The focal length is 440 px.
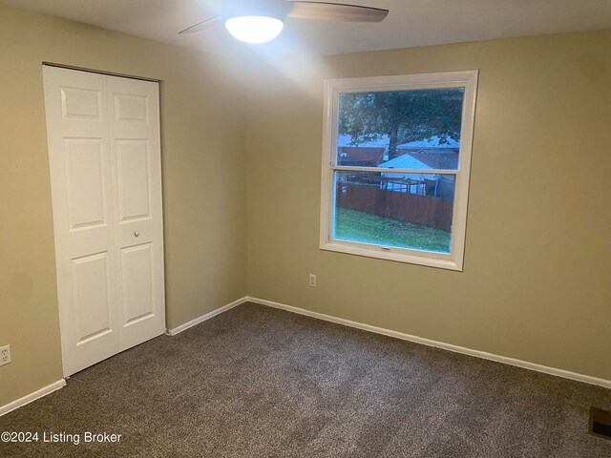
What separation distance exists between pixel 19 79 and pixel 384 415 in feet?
9.11

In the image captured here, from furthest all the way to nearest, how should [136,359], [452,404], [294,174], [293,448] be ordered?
[294,174] > [136,359] > [452,404] > [293,448]

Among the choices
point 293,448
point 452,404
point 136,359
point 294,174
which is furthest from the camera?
point 294,174

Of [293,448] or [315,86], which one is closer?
[293,448]

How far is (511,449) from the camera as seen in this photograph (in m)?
2.28

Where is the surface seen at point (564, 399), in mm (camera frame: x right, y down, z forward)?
(1613, 1061, 2729)

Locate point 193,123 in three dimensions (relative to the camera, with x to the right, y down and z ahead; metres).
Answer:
(-0.90, -0.85, 3.52)

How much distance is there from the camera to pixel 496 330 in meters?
3.18

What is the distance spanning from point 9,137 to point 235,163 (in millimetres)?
1897

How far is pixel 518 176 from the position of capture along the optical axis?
9.71 ft

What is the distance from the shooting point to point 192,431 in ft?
7.76

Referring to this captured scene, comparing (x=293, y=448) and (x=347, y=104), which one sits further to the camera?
(x=347, y=104)

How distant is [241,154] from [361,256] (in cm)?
146

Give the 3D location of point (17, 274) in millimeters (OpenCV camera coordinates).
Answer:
(-1639, 258, 2496)

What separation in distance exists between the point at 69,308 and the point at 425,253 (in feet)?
8.40

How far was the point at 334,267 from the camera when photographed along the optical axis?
3828 mm

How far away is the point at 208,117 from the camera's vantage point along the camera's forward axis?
3.66 meters

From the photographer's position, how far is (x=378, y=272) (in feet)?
11.9

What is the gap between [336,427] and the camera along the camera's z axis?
2.42 meters

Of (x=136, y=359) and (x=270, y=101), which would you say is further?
(x=270, y=101)

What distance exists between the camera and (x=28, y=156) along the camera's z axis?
2.47 metres

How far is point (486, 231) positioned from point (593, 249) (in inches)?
25.5

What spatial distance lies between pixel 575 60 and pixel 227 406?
9.80ft
